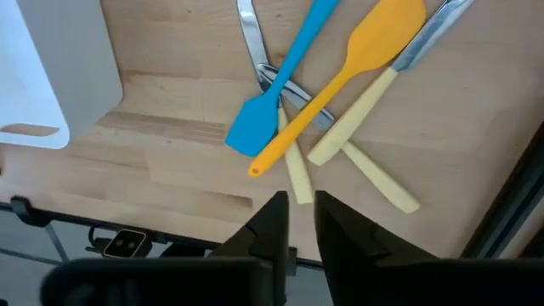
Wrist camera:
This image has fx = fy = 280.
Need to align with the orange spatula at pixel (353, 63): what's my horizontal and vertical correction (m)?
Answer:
right 0.056 m, up 0.046 m
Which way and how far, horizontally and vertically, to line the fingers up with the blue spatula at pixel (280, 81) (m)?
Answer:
left 0.004 m, up 0.031 m
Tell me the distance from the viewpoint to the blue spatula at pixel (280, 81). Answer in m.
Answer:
approximately 0.245 m
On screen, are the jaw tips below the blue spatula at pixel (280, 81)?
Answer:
yes
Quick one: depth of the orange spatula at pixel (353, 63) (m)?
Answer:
approximately 0.231 m
